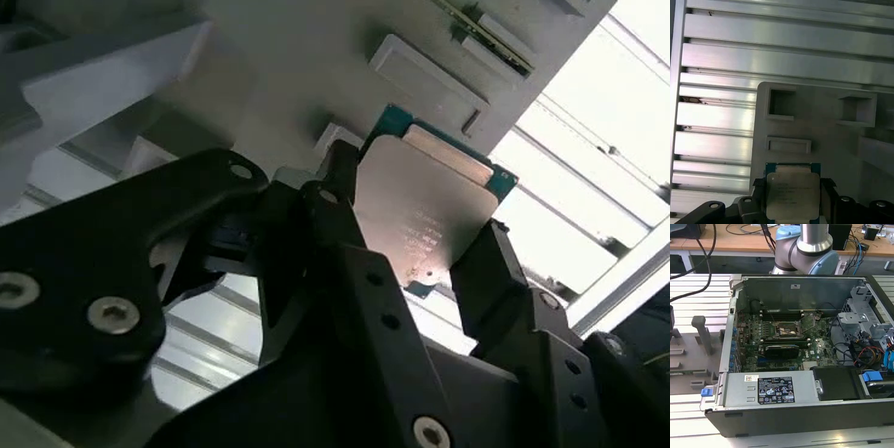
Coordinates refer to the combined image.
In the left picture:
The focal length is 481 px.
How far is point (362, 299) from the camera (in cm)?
7.8
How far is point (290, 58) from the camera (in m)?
0.219
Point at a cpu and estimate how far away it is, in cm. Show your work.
Location: (422, 208)
Edges: (357, 169), (472, 240)
Size in the image = sqrt((472 - 357)**2 + (240 - 169)**2) = 135 px
Actual size ~ 4.1 cm
Distance = focal length * actual size / size in the image = 481 * 4.1 / 135 = 14.6 cm
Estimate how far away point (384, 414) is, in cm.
6.1
